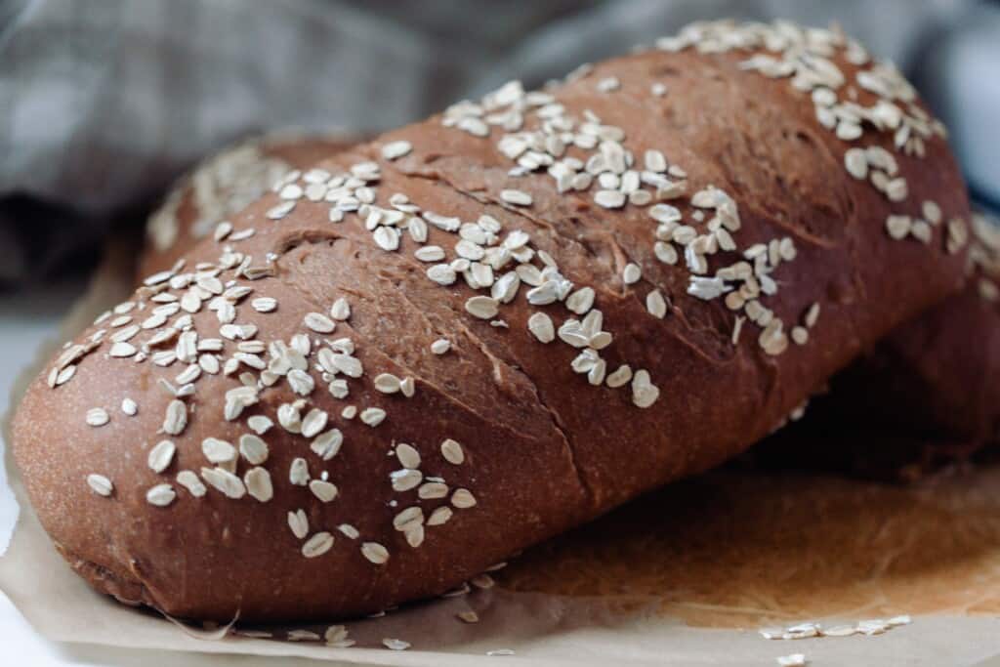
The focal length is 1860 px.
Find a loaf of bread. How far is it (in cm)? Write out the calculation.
Position in the image: (490, 330)
Opposite edges: (42, 519), (938, 134)
Span in the image = sqrt((938 - 42)**2 + (519 - 134)**2) = 975 px
Real span ~ 20.0 cm
Distance = focal length * real span / span in the image = 1860 * 20.0 / 975 = 38.2 cm
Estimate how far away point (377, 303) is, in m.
0.372
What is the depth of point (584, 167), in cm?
40.0
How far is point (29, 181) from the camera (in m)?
0.502
